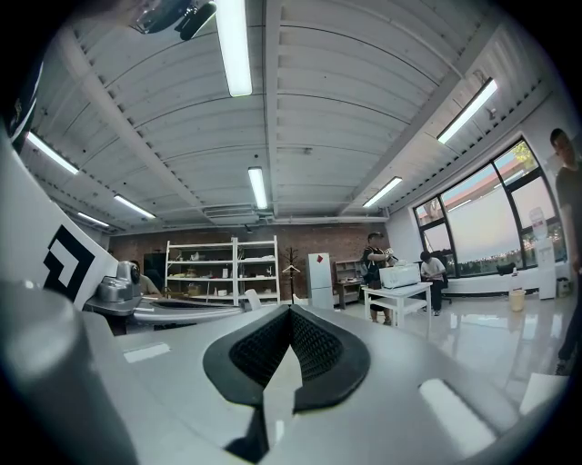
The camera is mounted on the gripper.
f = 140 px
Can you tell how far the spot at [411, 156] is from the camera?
About 187 centimetres.
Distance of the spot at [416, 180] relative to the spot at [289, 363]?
About 435 centimetres.
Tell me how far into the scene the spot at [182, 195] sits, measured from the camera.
About 240 centimetres.
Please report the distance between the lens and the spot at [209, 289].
About 318 centimetres.
